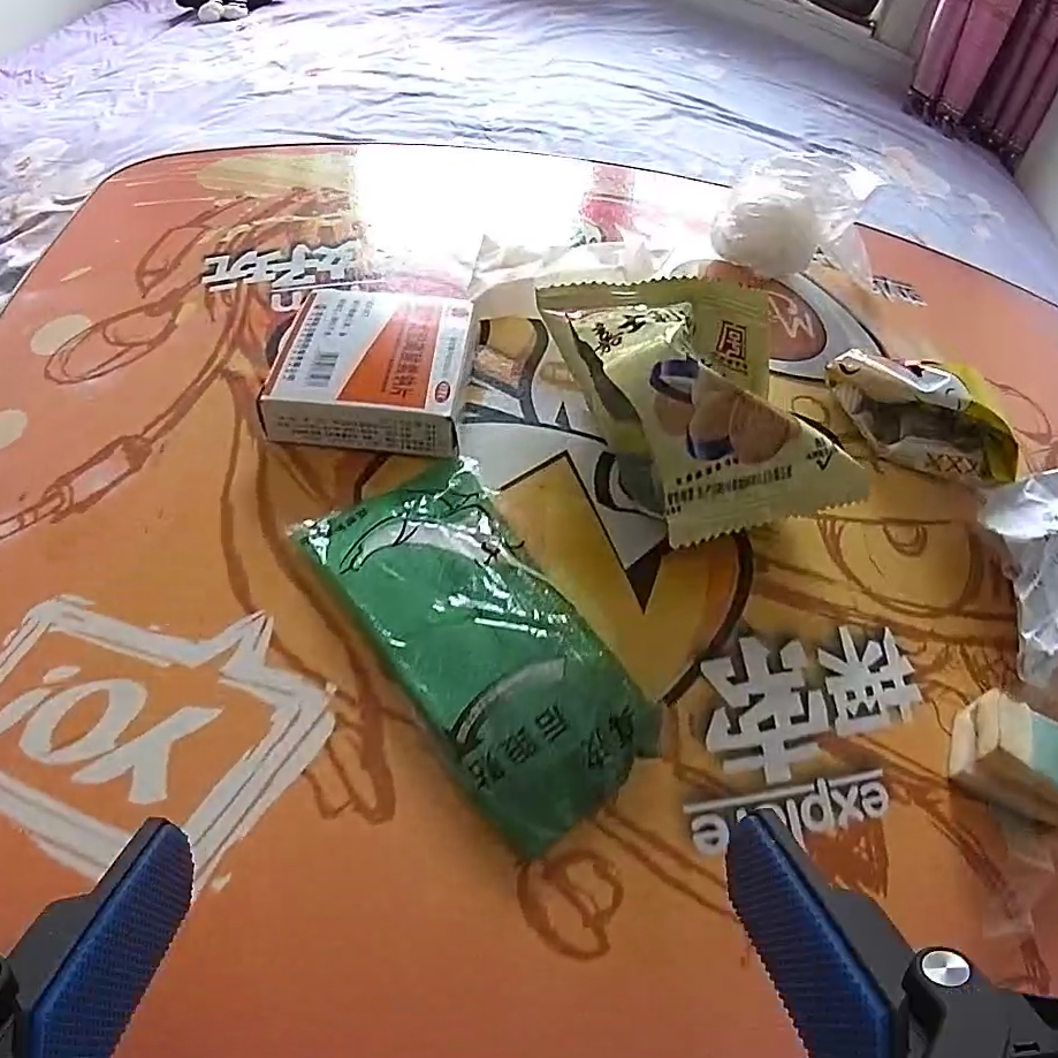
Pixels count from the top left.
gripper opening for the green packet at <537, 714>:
38 mm
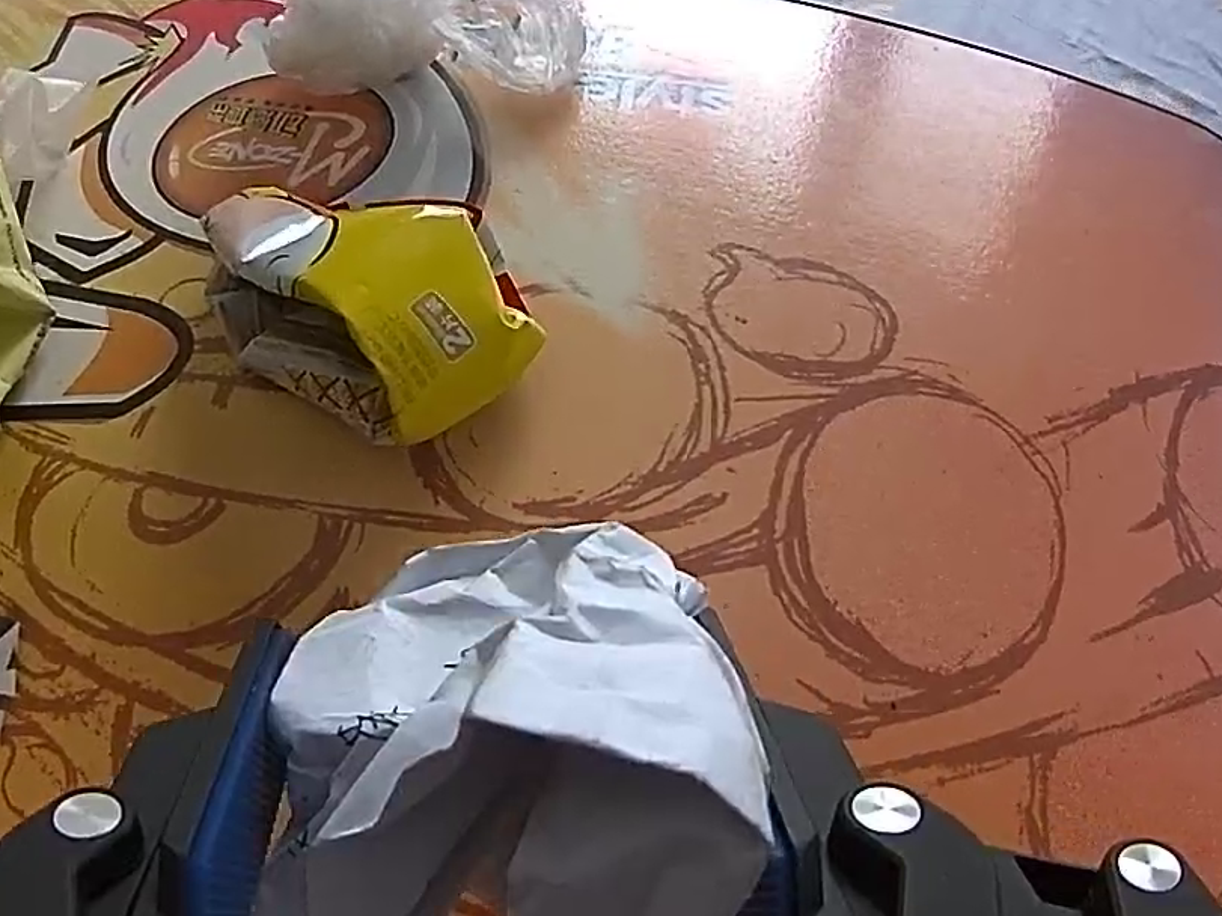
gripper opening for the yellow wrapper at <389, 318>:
40 mm
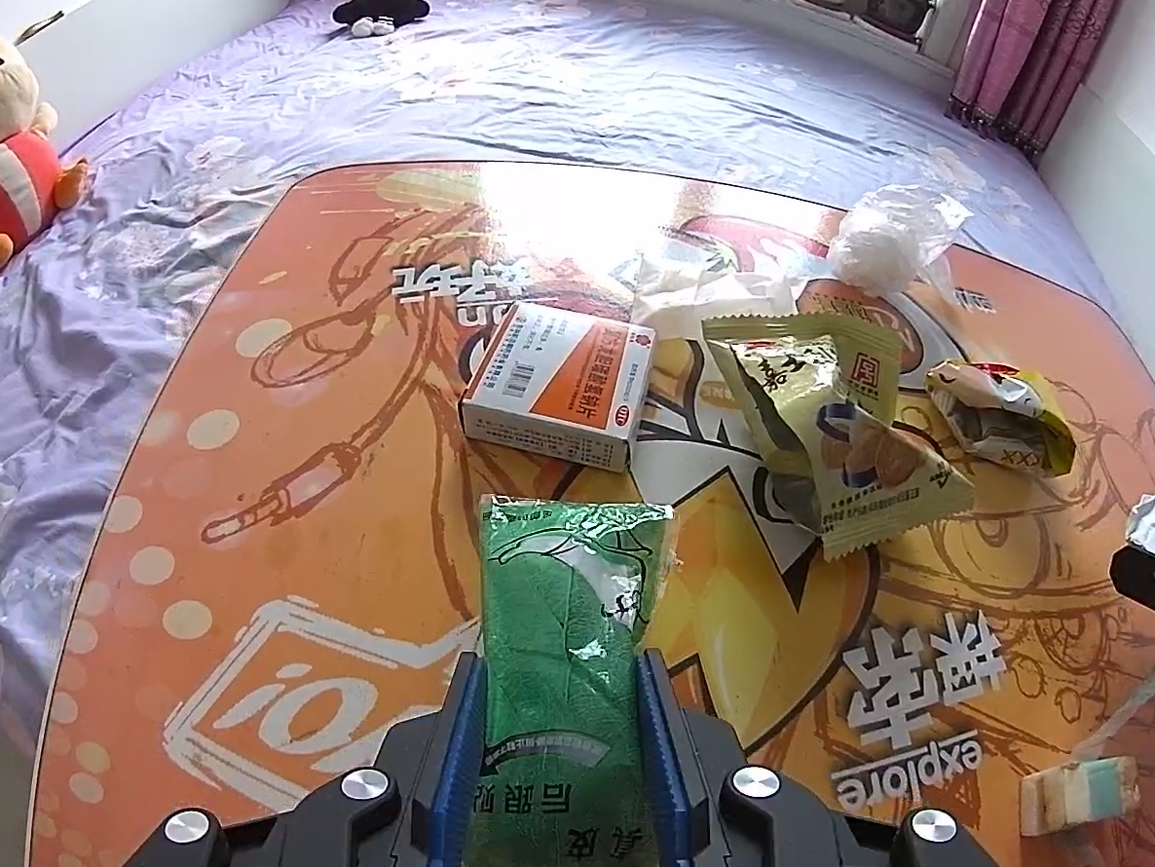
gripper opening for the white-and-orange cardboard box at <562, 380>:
49 mm
